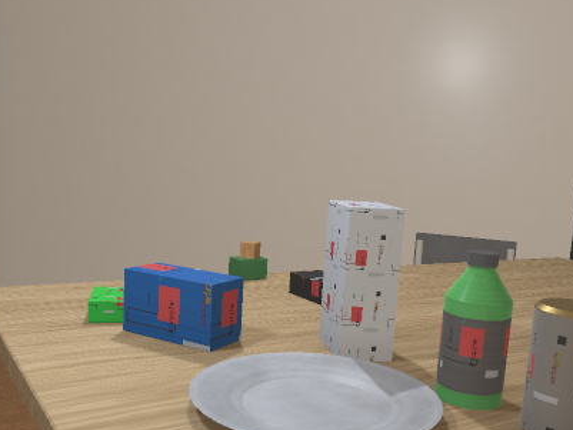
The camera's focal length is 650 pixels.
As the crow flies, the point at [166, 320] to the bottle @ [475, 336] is 0.369 metres.
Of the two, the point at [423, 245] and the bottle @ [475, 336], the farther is the point at [423, 245].
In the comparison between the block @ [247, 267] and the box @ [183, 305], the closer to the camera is the box.
